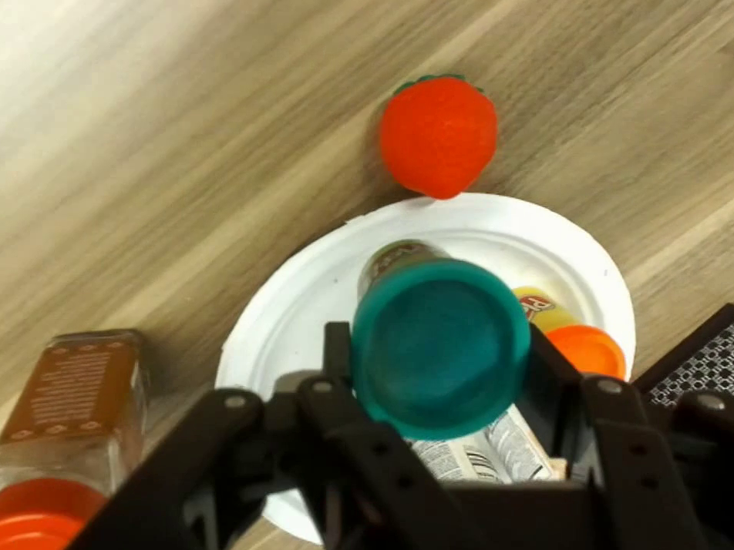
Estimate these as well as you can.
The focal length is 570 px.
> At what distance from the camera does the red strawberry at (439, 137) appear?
Around 20.7 cm
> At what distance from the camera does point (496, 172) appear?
Around 26.5 cm
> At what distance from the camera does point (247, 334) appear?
Around 24.9 cm
